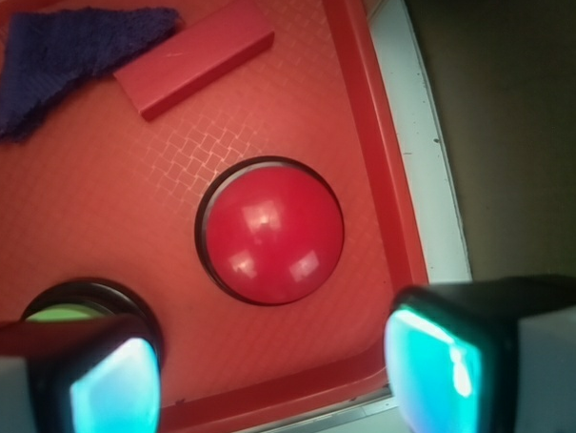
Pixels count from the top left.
- Is the point at (546,195) located more distant from the camera compared to the point at (279,22)?
A. No B. Yes
- A
- Give the depth of the point at (441,139) relative to the camera.
A. 11.6 cm B. 21.9 cm
- B
- quick q: the point at (116,247) under 9 cm from the cam?
A. No B. Yes
- A
- How far is the point at (80,22) from me, looking through this camera?
A. 16.3 cm B. 6.0 cm C. 9.9 cm
- A
- Camera distance of the point at (304,242)?
A. 32.4 cm B. 15.8 cm
- B
- What depth would a depth sensor at the camera report for the point at (57,222)?
A. 17.4 cm B. 33.0 cm C. 9.2 cm D. 4.9 cm
- A
